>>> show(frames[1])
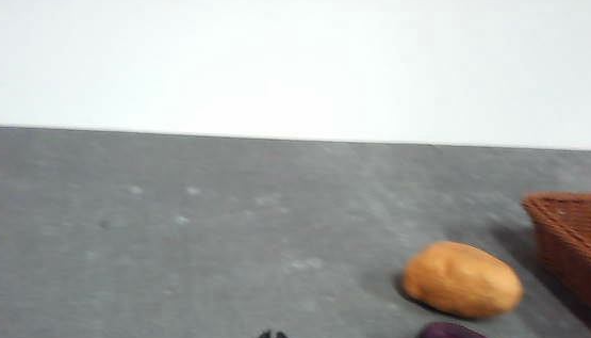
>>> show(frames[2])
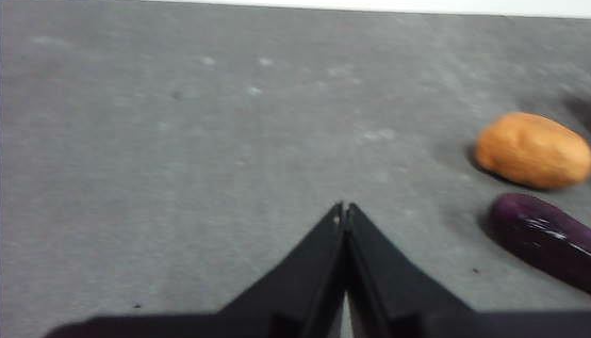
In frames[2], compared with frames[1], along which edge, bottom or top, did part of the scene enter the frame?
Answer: bottom
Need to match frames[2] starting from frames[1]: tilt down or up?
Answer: down
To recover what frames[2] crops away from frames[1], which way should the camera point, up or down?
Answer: up
